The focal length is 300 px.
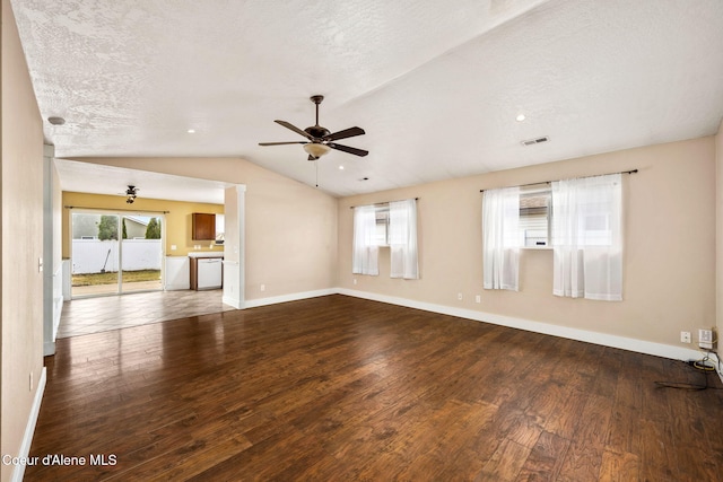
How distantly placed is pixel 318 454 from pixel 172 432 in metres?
1.06

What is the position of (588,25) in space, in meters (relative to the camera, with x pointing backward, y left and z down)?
(-2.10, -1.59, -1.52)

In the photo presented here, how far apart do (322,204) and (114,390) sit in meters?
5.26

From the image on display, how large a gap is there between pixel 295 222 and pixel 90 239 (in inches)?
202

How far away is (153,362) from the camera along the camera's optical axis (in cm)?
327

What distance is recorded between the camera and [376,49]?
7.44 feet

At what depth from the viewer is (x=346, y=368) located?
124 inches

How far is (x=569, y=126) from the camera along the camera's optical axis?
11.1 feet

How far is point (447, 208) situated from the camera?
550 cm

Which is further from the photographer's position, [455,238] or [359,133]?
[455,238]

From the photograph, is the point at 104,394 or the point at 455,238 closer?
the point at 104,394

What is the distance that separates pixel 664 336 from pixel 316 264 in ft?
19.4

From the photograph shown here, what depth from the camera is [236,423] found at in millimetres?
2189

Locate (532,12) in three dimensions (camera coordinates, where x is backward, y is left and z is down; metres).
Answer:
(-2.04, -1.17, -1.56)

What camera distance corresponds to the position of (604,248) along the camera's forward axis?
3.79m

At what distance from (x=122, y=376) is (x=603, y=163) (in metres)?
6.08

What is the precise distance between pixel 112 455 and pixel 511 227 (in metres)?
5.02

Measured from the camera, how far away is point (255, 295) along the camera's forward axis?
6.01 metres

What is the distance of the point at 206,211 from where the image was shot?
8.73 metres

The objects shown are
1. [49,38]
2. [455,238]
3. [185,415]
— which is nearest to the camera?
[49,38]

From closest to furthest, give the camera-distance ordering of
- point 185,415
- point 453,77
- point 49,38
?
point 49,38 < point 185,415 < point 453,77

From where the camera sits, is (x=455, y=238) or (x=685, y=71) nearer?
(x=685, y=71)

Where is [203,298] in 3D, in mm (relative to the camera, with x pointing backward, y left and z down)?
(-6848, 3624, 1325)
